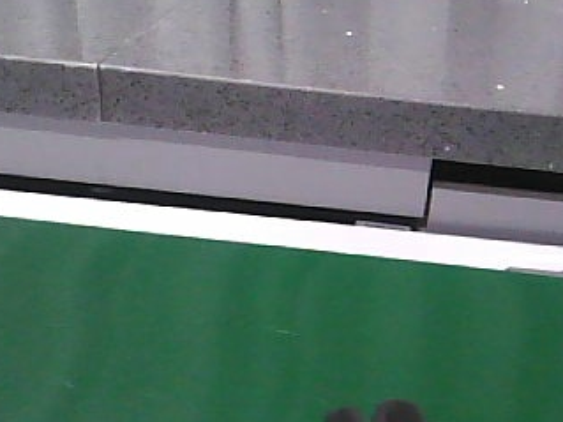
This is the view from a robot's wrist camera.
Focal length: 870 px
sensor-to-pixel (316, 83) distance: 57.5 cm
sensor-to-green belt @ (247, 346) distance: 34.0 cm
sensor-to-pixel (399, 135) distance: 56.5 cm
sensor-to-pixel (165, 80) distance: 57.1 cm
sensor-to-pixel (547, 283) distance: 39.4 cm
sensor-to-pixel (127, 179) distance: 60.8 cm
